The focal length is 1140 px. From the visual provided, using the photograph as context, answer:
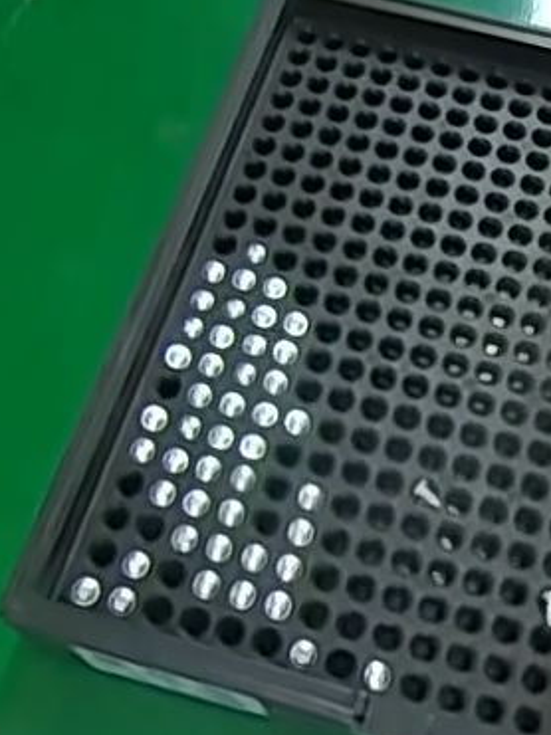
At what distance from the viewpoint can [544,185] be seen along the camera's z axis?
0.218 meters

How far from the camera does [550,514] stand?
0.192 m

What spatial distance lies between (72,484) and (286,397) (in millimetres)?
38

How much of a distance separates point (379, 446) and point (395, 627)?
0.029m

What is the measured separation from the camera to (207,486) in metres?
0.198

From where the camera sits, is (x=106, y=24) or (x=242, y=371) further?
(x=106, y=24)

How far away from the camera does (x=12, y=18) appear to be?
10.21 inches

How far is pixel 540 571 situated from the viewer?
18.9 centimetres

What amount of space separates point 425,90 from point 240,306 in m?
0.062

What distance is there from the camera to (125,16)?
0.843 feet

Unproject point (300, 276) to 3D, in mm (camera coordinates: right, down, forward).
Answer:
(5, -17, 213)

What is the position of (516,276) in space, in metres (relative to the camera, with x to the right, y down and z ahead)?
(0.045, -0.017, 0.211)

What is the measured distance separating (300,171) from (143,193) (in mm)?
37

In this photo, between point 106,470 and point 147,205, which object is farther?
point 147,205

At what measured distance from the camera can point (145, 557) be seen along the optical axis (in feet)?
0.635

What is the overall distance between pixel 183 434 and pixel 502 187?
78 millimetres

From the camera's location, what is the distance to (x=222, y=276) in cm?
21.3

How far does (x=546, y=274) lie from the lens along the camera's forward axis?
21.0 centimetres

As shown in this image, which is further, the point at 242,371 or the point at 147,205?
the point at 147,205

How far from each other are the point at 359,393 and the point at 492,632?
0.148 feet

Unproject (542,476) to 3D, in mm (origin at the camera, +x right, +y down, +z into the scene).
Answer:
(45, 18, 195)
